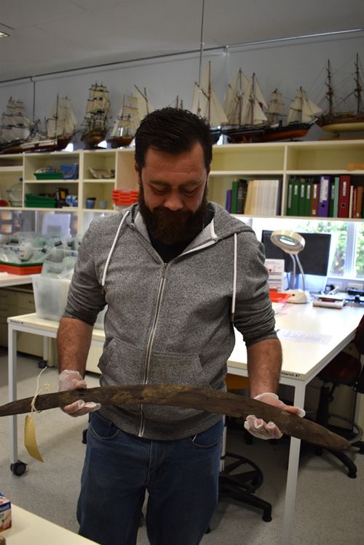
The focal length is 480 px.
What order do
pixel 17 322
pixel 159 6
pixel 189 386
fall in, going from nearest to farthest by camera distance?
pixel 189 386 → pixel 17 322 → pixel 159 6

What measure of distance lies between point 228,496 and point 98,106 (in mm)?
4494

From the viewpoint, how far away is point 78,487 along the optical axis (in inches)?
97.8

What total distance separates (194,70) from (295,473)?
436 centimetres

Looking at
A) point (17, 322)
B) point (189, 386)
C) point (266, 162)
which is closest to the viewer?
point (189, 386)

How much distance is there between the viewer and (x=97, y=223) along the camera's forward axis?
1241 mm

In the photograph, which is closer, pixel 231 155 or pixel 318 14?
pixel 318 14

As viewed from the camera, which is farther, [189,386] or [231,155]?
[231,155]

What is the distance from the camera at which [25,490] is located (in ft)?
8.03

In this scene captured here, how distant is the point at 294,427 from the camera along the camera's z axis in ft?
3.15

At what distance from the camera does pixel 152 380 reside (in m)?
1.12

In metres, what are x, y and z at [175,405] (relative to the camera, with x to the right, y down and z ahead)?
(-0.01, 0.29, 1.02)

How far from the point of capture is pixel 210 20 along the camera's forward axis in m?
4.12

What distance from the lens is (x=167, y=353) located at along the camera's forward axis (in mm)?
1106

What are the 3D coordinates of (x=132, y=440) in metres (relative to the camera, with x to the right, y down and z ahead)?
(-0.12, 0.41, 1.16)

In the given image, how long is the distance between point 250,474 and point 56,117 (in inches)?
190

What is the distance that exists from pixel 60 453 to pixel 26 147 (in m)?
4.22

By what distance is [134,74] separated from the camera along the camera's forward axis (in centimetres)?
545

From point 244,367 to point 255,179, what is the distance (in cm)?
289

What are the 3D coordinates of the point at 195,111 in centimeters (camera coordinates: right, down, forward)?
(13, -157, 462)

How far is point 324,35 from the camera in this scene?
4328mm

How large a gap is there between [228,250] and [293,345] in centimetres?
134

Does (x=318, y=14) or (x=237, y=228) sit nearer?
(x=237, y=228)
